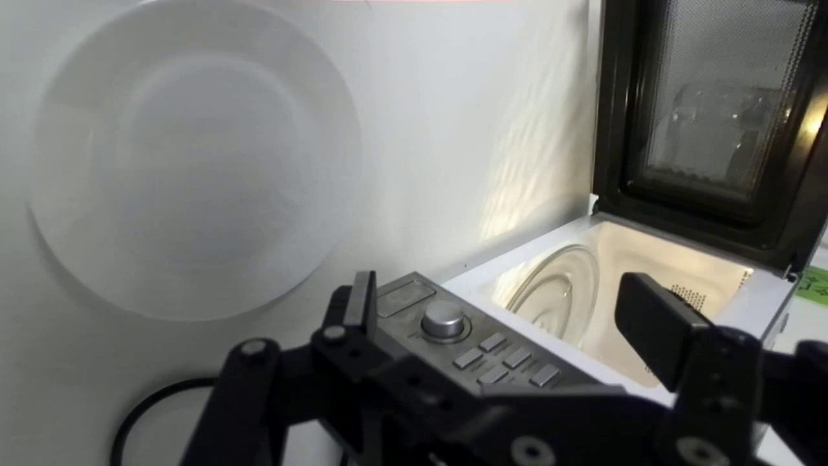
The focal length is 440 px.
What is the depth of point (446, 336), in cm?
33.0
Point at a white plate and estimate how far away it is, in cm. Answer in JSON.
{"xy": [195, 162], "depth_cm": 26.1}
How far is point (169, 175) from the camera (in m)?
0.254
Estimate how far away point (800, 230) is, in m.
0.467
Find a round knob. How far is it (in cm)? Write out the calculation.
Position in the image: (444, 319)
Opposite edges: (423, 315), (463, 325)
Size in pixels = √((463 - 423)² + (325 - 315)²) = 41 px
Actual size ≈ 3.1 cm
Depth = focal length × actual size / size in pixels = 440 × 3.1 / 41 = 33.3 cm
